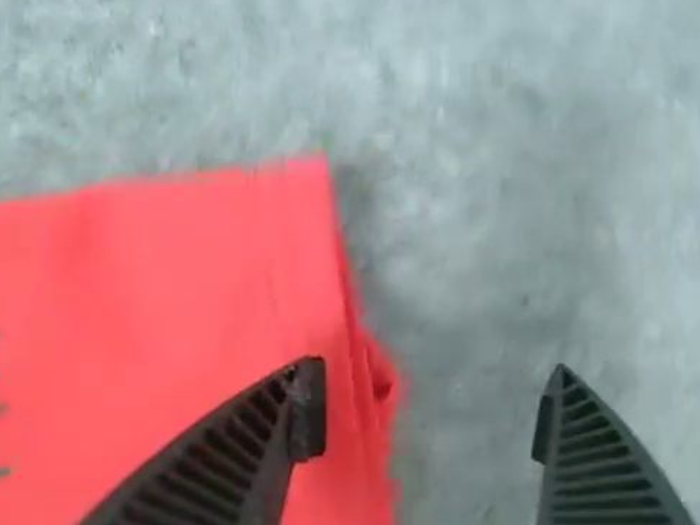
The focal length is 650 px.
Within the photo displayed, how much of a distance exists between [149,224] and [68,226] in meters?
0.017

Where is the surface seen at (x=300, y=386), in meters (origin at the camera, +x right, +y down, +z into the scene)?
(-0.009, 0.024, 0.124)

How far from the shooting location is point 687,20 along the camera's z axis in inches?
8.81

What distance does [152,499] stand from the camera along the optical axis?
0.090 metres

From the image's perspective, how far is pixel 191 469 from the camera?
9.7cm

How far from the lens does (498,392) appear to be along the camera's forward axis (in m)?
0.200

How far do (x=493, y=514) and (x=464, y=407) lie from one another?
0.115ft

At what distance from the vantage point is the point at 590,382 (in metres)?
0.209

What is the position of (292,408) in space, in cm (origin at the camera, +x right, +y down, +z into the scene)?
(-1.0, 2.7, 11.9)

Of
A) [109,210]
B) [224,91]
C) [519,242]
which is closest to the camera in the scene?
[109,210]

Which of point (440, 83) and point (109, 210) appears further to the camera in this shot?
point (440, 83)

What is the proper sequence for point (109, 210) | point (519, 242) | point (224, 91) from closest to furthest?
1. point (109, 210)
2. point (224, 91)
3. point (519, 242)

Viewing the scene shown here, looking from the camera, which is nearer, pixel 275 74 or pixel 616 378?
pixel 275 74

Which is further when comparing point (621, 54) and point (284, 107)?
point (621, 54)

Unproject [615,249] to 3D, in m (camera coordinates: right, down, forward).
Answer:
(0.088, -0.004, 0.213)

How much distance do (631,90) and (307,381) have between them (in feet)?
0.520

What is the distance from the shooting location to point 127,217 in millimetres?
153

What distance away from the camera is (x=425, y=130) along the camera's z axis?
7.63 inches

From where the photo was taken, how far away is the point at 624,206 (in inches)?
8.44

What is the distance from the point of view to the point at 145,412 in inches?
5.86

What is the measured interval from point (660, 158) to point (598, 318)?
60 mm

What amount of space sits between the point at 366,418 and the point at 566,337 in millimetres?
82

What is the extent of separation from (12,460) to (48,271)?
1.63 inches
